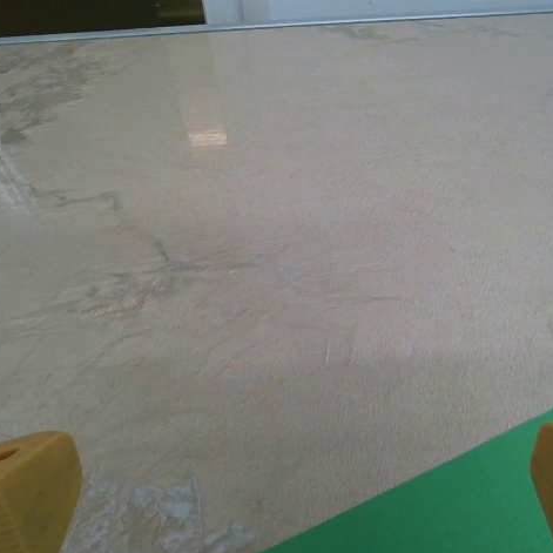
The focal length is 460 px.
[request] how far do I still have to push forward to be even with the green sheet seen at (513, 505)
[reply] roughly 0.03 m
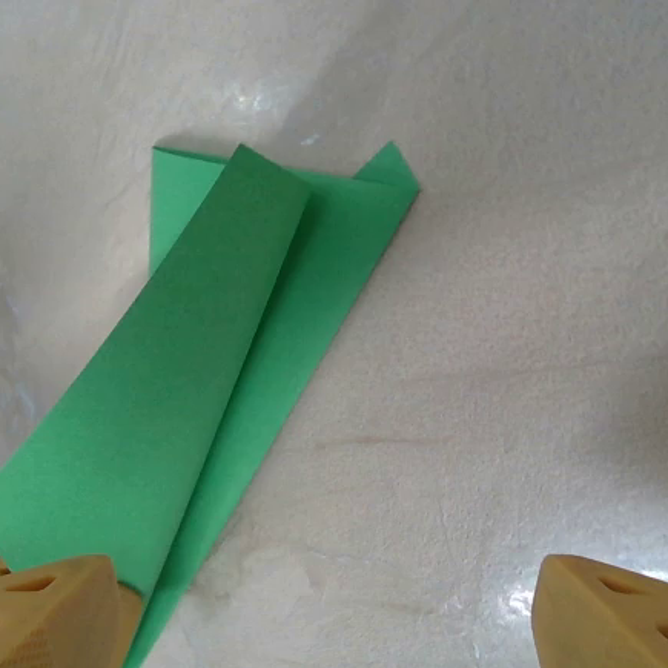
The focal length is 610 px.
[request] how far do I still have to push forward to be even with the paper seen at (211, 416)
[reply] roughly 0.05 m
